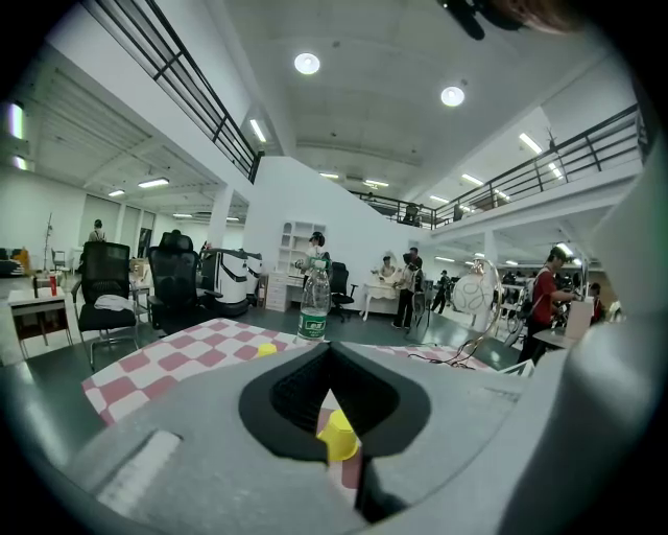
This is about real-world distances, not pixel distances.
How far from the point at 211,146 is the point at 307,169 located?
7.095ft

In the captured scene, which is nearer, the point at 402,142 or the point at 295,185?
the point at 295,185

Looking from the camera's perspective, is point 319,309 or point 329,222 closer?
point 319,309

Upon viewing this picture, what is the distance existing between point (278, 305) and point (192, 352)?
107.74 inches

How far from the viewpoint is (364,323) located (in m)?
2.999

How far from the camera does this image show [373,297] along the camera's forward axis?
3.162 metres

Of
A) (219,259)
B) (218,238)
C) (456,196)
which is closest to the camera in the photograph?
(219,259)

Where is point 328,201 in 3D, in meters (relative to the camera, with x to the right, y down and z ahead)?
(-0.013, -1.464, 3.476)

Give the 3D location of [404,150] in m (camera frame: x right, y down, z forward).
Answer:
(2.935, -4.429, 5.015)

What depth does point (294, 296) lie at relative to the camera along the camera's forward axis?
3.535 m

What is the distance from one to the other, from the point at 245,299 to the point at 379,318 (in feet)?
9.383

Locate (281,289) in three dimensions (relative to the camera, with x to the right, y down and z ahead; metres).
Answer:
(-0.919, 0.485, 2.966)

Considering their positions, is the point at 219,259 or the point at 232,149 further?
the point at 232,149

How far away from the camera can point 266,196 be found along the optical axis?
3.475 meters

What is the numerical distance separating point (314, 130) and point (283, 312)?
6.206m

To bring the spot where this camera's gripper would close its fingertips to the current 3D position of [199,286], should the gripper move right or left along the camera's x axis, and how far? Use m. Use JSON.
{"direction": "left", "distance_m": 1.978}

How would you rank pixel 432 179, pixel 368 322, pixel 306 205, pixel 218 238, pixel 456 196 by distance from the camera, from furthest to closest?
pixel 456 196, pixel 432 179, pixel 306 205, pixel 368 322, pixel 218 238

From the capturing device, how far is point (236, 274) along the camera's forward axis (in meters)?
2.317

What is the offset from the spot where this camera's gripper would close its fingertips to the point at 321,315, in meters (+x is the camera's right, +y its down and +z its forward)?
(-0.029, 0.099, 0.355)

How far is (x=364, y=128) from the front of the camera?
4379mm

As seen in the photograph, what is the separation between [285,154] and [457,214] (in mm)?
6426

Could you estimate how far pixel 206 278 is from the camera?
206.9cm

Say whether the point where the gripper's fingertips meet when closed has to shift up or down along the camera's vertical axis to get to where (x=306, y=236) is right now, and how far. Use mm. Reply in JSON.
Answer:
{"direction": "up", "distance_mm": 661}

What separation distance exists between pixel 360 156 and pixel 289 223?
4.984 metres

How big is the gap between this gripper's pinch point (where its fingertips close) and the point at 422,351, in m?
0.709

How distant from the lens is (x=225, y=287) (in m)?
2.196

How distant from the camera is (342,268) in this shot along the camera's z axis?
341.1 cm
